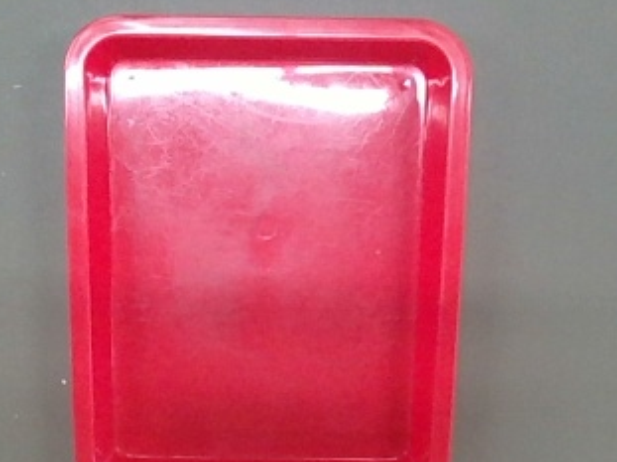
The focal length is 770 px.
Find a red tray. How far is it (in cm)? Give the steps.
Position in the image: (270, 262)
Opposite edges: (68, 258), (463, 262)
Size in the image = √((463 - 68)² + (262 - 258)²) = 395 px
Actual size ≈ 26.6 cm
Depth = focal length · actual size / size in the image = 770 · 26.6 / 395 = 51.9 cm
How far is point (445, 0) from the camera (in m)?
0.517
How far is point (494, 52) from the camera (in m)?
0.523
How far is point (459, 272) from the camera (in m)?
0.522
